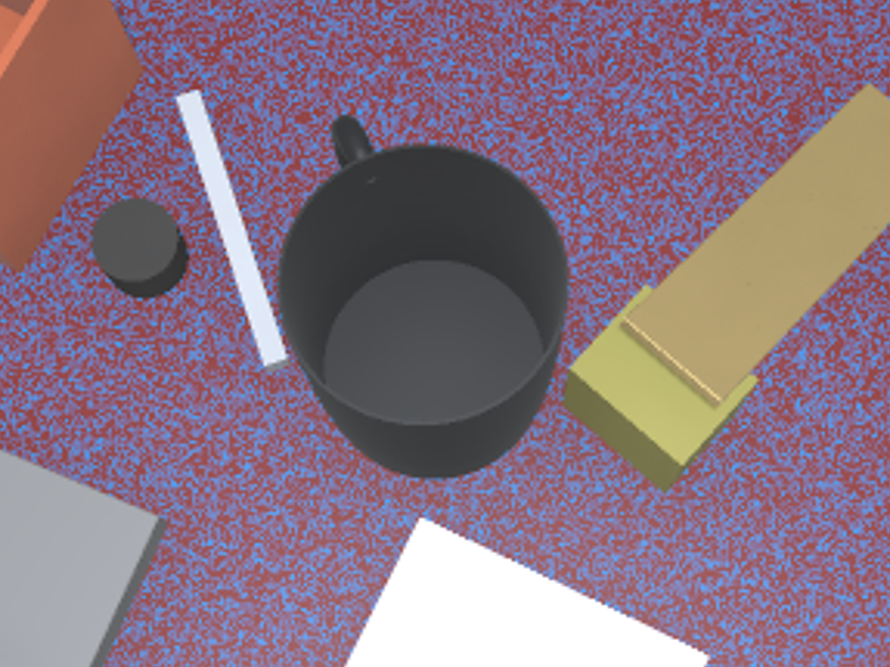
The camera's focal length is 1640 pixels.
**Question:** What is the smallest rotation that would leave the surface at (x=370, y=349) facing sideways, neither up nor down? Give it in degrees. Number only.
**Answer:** 90

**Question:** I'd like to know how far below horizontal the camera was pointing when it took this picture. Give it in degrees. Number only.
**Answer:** 74

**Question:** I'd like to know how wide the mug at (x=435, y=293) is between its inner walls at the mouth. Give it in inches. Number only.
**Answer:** 4

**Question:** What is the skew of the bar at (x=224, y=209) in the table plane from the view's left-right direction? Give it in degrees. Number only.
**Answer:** 71

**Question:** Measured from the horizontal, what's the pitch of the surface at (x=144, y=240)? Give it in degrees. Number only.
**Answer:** 0

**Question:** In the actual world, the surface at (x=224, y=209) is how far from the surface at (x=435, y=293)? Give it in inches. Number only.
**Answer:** 3

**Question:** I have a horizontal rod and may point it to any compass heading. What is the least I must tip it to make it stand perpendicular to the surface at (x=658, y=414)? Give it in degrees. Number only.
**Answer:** 89

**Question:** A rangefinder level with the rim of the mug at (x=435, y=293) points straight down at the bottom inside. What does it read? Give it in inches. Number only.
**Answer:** 4

